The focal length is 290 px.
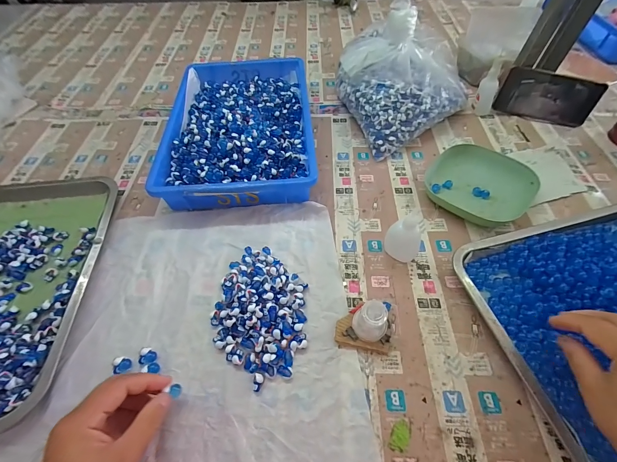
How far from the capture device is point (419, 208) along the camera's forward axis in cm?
45.1

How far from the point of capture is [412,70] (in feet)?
1.71

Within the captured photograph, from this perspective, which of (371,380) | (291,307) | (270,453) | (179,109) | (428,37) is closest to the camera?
(270,453)

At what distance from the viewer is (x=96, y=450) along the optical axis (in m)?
0.23

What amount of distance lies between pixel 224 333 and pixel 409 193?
0.34 metres

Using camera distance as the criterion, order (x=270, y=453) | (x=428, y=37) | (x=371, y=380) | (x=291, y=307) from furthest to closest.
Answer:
(x=428, y=37) → (x=291, y=307) → (x=371, y=380) → (x=270, y=453)

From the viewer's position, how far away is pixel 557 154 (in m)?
0.49

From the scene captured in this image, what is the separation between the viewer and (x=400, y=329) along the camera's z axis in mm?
347

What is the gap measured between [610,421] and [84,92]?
96.4cm

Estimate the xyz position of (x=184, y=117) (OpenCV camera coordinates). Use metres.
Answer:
(-0.228, -0.209, 0.537)

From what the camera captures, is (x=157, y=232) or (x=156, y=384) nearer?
(x=156, y=384)

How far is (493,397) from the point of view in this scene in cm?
30.3

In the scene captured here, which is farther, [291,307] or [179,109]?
[179,109]

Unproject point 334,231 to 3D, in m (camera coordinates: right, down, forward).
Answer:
(0.038, 0.001, 0.430)

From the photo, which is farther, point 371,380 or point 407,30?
point 407,30

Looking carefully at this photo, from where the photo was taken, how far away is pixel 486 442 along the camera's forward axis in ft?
0.92

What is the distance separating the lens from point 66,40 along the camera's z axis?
806 mm

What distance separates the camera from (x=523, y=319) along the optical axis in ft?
1.10

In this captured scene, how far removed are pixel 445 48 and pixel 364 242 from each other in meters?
0.50

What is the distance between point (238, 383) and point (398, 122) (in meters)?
0.45

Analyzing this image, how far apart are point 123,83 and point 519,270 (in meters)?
0.85

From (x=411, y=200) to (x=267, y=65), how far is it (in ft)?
1.40

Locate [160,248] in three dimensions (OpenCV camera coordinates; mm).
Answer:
(-213, 25, 418)
